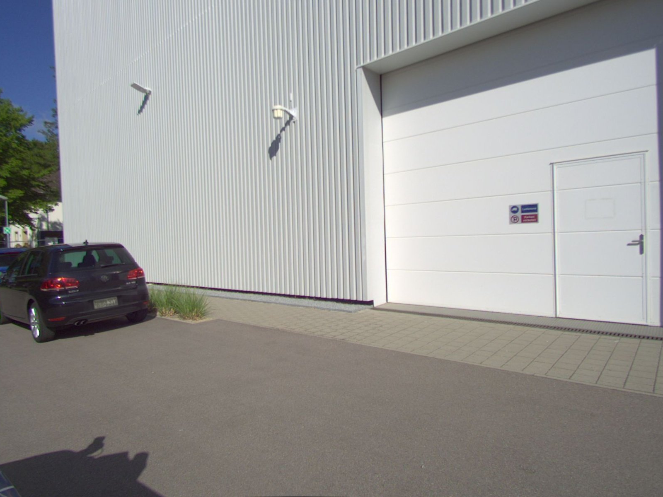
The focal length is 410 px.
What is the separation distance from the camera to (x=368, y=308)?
25.0 ft

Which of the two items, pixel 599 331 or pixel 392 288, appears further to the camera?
pixel 392 288

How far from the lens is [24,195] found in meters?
31.1

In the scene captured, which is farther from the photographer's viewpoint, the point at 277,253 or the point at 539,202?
the point at 277,253

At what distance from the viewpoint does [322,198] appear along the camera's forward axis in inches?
326

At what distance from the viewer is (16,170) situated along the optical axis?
2813 cm

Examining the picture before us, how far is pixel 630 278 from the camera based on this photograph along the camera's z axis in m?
5.87

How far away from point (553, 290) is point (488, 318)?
1.04 metres

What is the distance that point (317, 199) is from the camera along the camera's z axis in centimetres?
837

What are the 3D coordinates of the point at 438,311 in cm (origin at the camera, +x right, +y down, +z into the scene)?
(189, 109, 753)

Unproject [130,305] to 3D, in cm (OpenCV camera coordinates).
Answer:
(-327, 90, 650)

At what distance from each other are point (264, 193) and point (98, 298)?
4.32 m

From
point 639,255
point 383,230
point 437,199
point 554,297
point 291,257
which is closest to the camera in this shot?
point 639,255

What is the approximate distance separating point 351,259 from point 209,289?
499 cm

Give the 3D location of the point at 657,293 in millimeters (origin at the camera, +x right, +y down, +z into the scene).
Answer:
(4212, 565, 5707)

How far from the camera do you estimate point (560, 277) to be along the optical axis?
251 inches

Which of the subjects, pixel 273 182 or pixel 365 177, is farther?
pixel 273 182

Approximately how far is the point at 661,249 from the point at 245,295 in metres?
7.73

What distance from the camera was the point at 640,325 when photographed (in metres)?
5.85

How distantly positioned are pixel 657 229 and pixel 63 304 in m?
8.18

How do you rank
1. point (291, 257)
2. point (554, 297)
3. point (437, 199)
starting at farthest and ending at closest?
point (291, 257), point (437, 199), point (554, 297)

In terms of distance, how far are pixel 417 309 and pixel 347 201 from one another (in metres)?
2.34

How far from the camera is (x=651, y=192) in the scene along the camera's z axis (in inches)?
224
